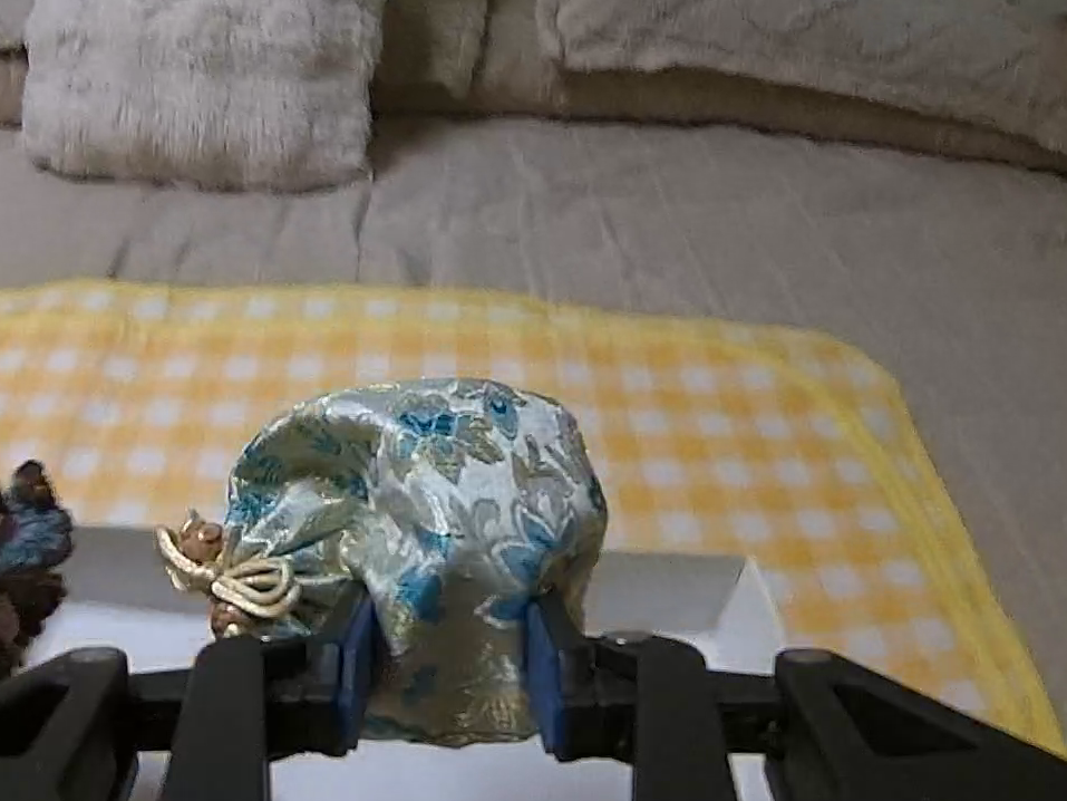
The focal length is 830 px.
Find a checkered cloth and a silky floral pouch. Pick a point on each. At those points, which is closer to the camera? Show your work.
Checkered cloth: at (769, 444), depth: about 45.3 cm
Silky floral pouch: at (459, 499), depth: about 13.1 cm
Comparison: 13.1 < 45.3
Closer to the camera: silky floral pouch
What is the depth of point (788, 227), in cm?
67.6
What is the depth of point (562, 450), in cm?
14.4
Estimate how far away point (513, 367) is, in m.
0.49
